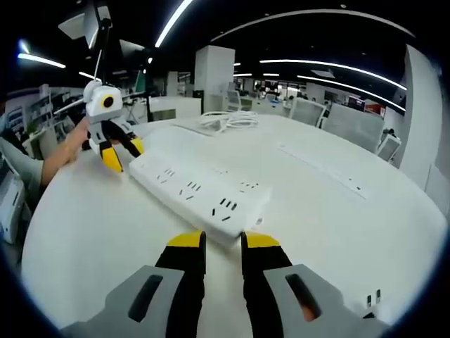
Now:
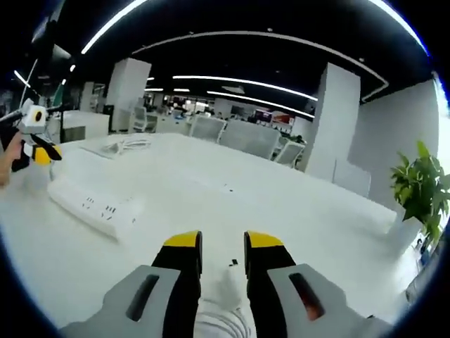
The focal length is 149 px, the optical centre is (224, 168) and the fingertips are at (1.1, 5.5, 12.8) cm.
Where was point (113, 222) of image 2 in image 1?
[232, 225]
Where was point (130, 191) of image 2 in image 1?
[246, 172]
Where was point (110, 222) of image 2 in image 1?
[227, 225]
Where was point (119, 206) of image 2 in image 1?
[240, 198]
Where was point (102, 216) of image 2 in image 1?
[213, 214]
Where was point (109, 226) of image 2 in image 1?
[225, 231]
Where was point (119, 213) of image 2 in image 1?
[241, 209]
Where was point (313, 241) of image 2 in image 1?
out of view
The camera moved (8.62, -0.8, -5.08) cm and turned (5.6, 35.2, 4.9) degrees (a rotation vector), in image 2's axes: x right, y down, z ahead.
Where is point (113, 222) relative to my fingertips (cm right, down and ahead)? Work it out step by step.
Same point in image 1: (232, 225)
Lens distortion: too large to triangulate
Depth by eye ~ 14.5 cm
Right of the camera ~ -14.5 cm
Down from the camera ~ 7.1 cm
From the fingertips = (right, down, depth) - fingertips = (-14.5, 7.1, 14.5) - (1.1, 5.5, 12.8) = (-15.6, 1.6, 1.7) cm
Between the fingers? no
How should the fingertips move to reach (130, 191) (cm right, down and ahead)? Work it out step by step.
Same point in image 1: (246, 172)
Lens distortion: too large to triangulate
Depth by eye ~ 26.1 cm
Right of the camera ~ -19.4 cm
Down from the camera ~ 4.6 cm
From the fingertips = (right, down, depth) - fingertips = (-19.4, 4.6, 26.1) - (1.1, 5.5, 12.8) = (-20.5, -0.9, 13.3) cm
Between the fingers? no
